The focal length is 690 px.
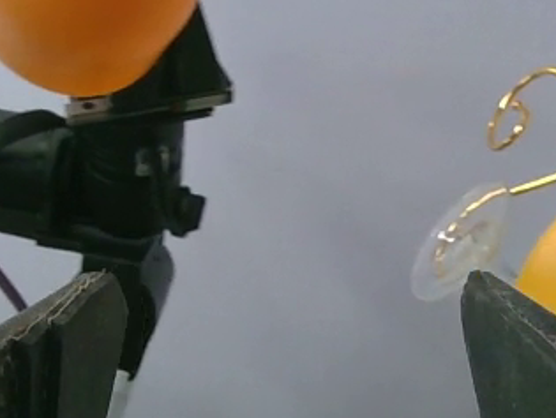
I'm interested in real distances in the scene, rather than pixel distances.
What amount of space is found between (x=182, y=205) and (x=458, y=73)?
1.442ft

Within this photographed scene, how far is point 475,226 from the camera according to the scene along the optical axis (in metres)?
0.333

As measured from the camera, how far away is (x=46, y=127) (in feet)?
1.312

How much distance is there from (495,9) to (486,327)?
694 mm

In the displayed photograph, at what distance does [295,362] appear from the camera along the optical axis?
786mm

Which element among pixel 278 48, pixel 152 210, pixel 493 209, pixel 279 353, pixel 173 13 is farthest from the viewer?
pixel 279 353

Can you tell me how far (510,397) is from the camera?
0.360 feet

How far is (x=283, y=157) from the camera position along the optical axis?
2.467 feet

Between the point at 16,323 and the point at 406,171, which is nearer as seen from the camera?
the point at 16,323

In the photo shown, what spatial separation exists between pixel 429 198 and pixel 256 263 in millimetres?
206

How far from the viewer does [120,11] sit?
0.224m

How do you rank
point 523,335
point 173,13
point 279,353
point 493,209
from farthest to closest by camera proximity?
point 279,353
point 493,209
point 173,13
point 523,335

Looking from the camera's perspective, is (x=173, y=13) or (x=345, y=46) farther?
(x=345, y=46)

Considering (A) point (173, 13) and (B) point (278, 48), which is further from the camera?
(B) point (278, 48)

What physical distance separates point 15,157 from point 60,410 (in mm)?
309

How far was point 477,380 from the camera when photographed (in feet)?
0.440

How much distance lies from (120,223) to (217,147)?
1.142 ft

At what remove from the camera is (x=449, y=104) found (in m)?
0.756

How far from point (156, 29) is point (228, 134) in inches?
19.97

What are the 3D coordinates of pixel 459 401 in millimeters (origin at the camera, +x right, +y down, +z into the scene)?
(215, 227, 806)

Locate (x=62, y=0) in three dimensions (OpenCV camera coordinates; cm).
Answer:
(-6.7, -6.5, 21.9)

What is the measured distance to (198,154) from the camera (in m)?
0.745

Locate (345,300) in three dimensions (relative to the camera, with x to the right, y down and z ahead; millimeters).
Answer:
(76, 103, 779)
